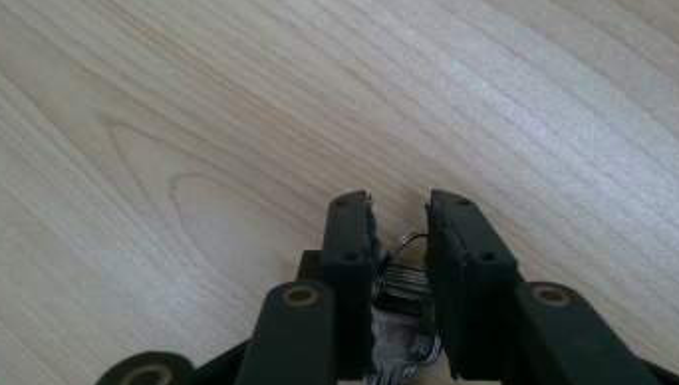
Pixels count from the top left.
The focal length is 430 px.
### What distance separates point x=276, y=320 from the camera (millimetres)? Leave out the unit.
64

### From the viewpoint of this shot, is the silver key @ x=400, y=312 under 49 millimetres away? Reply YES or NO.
NO

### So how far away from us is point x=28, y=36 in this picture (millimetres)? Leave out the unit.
144

